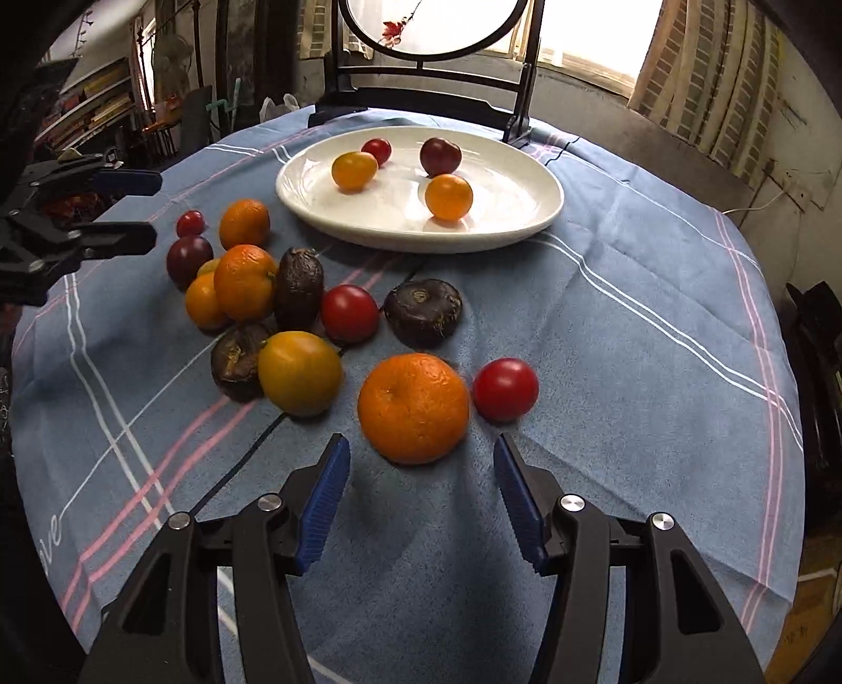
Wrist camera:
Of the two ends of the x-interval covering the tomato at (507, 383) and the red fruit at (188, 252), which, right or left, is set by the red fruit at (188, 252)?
left
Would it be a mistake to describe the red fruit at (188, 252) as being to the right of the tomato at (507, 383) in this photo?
yes
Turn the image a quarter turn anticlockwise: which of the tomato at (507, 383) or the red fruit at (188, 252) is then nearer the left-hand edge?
the red fruit
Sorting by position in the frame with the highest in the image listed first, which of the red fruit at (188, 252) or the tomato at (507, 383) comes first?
the red fruit
